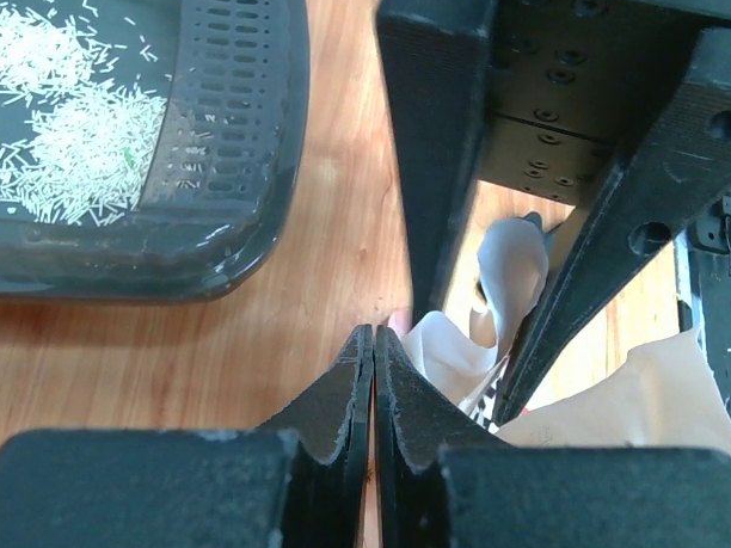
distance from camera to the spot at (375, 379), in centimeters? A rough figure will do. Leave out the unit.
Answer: 11
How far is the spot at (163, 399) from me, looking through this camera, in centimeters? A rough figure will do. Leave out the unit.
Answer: 30
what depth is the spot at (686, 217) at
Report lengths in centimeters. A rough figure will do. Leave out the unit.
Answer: 11
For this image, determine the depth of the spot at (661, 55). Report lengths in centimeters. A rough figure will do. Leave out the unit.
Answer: 10
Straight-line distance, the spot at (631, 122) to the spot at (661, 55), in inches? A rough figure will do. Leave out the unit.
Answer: 1
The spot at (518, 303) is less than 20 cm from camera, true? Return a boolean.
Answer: True
